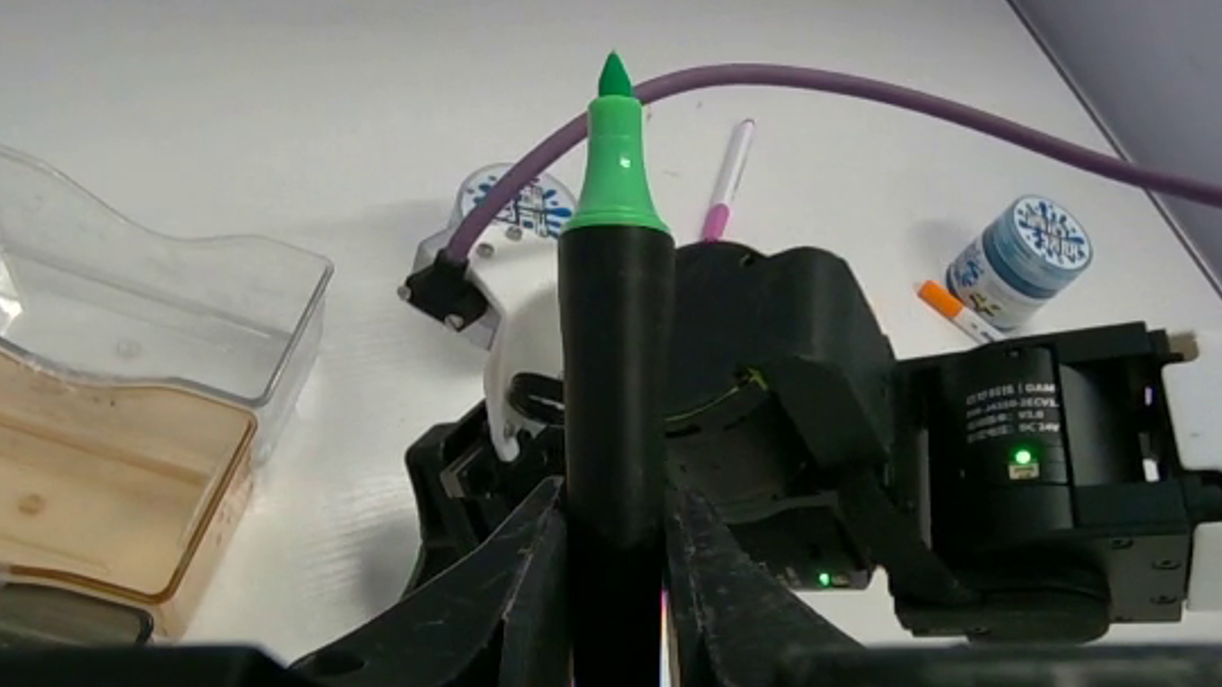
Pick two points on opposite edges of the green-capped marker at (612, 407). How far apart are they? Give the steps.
True size ≈ 1.4 cm
Edge pixels: (565, 407), (665, 407)
Size in pixels = 665 - 565 = 100 px
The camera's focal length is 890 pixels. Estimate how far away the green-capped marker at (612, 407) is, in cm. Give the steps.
Distance = focal length · true size / size in pixels = 890 · 1.4 / 100 = 12.5 cm
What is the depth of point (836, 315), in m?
0.208
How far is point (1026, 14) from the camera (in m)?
0.883
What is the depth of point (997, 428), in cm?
24.0
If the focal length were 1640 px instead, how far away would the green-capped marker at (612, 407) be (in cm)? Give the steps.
Distance = focal length · true size / size in pixels = 1640 · 1.4 / 100 = 23.0 cm
